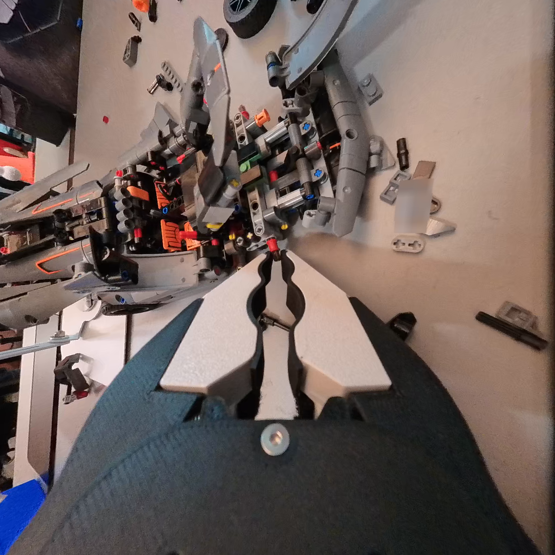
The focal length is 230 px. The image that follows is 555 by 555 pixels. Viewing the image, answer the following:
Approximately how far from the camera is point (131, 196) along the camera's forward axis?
0.162 meters

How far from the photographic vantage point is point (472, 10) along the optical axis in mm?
117

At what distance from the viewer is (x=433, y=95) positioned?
0.407ft

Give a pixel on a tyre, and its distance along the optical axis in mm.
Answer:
[249, 18], 176 mm

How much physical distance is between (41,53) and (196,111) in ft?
1.336

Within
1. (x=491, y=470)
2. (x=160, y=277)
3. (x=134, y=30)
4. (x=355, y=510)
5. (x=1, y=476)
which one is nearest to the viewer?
(x=355, y=510)

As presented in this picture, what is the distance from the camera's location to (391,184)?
13.1cm

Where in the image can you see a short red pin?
(272, 244)

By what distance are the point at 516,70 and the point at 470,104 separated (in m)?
0.019

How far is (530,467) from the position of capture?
0.100m

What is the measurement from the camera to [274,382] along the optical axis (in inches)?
6.49

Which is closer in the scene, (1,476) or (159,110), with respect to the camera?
(159,110)

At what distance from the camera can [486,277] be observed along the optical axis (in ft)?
0.362

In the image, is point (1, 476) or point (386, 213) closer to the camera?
point (386, 213)

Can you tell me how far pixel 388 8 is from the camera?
0.137 metres

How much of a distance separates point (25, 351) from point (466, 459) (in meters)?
0.377

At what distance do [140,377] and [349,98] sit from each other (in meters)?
0.161

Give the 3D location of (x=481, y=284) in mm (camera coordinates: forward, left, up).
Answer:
(111, -97, -3)

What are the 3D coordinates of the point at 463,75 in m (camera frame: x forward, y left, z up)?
(0.118, -0.094, 0.102)

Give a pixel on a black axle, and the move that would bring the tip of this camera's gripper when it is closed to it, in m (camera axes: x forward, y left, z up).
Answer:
(510,330), offset (-0.050, -0.101, -0.039)
